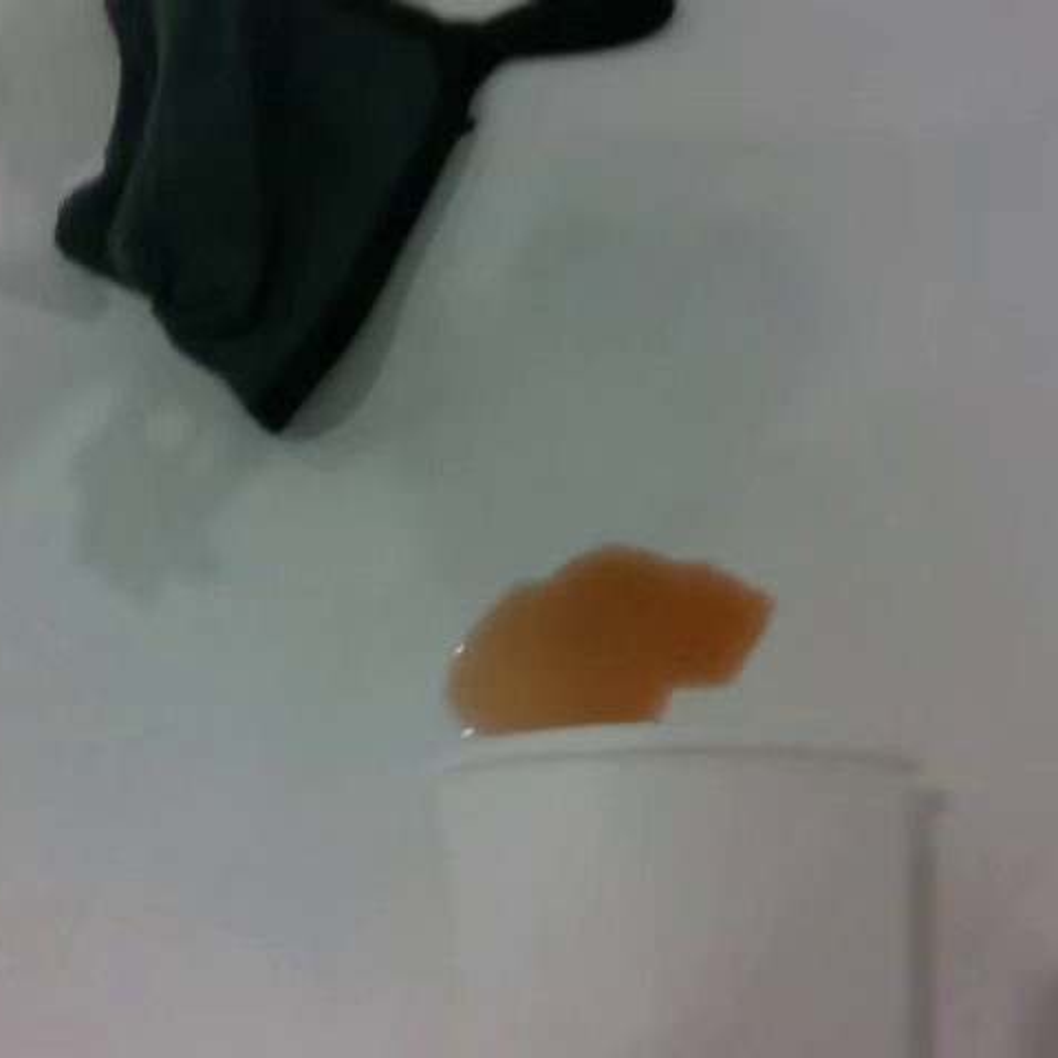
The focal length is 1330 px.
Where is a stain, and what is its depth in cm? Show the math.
Position in the image: (609, 638)
Opposite edges: (457, 651), (770, 621)
Span in pixels = √((770 - 457)² + (651 - 621)²) = 314 px
True span ≈ 5.8 cm
Distance from the camera = focal length · true span / span in pixels = 1330 · 5.8 / 314 = 24.6 cm
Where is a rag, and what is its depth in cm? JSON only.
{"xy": [270, 199], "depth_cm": 27.9}
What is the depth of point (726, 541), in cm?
25.4
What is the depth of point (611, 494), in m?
0.262
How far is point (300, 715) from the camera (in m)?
0.260
